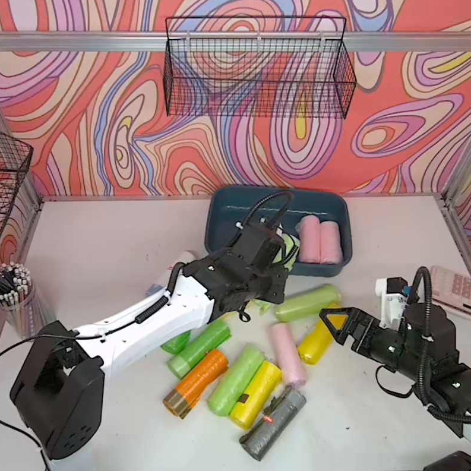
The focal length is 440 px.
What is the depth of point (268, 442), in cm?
79.1
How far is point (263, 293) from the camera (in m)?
0.749
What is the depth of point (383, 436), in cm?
82.4
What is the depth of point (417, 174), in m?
1.213
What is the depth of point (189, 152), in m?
1.146
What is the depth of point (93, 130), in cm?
109.4
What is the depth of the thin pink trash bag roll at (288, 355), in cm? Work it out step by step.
True span ~ 13.4 cm
Endpoints: (279, 323), (296, 387)
Span in the image = sqrt((296 - 279)**2 + (387 - 323)**2) = 66 px
Depth = focal length * true span / span in the image = 440 * 13.4 / 66 = 89.3 cm
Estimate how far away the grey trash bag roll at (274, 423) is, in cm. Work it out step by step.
True span ~ 15.3 cm
Endpoints: (248, 456), (299, 390)
Span in the image = sqrt((299 - 248)**2 + (456 - 390)**2) = 83 px
Depth = focal length * true span / span in the image = 440 * 15.3 / 83 = 81.1 cm
